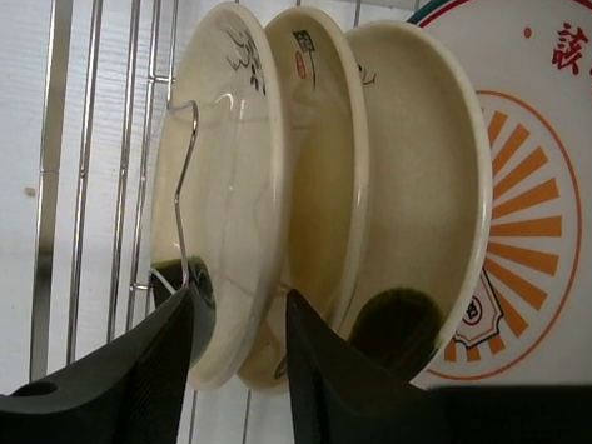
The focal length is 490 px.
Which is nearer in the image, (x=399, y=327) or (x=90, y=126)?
(x=399, y=327)

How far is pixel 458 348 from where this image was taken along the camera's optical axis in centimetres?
18.9

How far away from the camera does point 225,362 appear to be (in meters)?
0.167

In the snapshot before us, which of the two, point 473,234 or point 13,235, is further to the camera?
point 13,235

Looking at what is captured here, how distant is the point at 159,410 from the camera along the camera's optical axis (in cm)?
9.2

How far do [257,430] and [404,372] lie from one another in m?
0.169

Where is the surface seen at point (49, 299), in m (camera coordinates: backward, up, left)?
(-0.278, -0.046, 0.146)

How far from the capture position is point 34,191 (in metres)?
0.272

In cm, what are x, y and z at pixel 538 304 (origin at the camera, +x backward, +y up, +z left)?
(-15.9, -2.6, -7.7)

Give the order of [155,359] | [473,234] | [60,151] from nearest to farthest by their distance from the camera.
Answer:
[155,359] < [473,234] < [60,151]

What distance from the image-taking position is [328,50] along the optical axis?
16.5 cm

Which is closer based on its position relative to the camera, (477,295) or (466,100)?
(466,100)

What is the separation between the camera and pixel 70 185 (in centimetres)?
27.3

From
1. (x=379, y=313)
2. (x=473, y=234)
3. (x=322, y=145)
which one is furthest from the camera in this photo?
(x=379, y=313)

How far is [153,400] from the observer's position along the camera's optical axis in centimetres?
8.7

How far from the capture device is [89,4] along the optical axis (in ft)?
0.867

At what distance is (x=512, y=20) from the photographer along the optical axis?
16.9cm

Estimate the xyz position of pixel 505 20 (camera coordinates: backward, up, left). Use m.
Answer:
(-0.171, 0.067, -0.070)

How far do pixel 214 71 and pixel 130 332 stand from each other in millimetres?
114

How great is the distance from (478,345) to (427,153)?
0.072 metres

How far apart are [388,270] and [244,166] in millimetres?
68

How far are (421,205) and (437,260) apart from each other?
0.021 meters

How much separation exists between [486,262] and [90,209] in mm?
211
